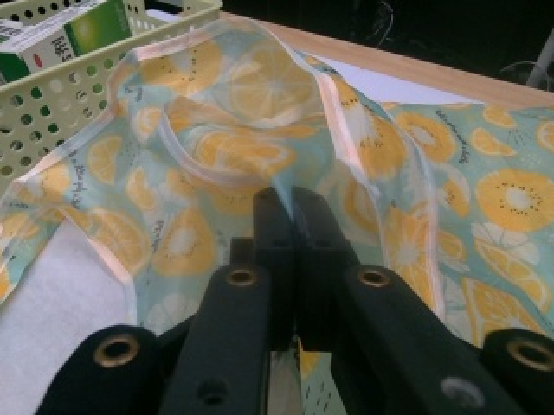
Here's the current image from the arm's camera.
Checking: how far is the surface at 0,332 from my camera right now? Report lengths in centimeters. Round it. ~20 cm.
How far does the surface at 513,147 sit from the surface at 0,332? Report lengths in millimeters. ~345 mm.
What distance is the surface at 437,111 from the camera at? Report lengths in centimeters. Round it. ~30 cm.
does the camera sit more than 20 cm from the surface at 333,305 Nope.
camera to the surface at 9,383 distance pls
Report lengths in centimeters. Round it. ~18 cm.
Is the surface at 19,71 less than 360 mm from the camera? Yep.
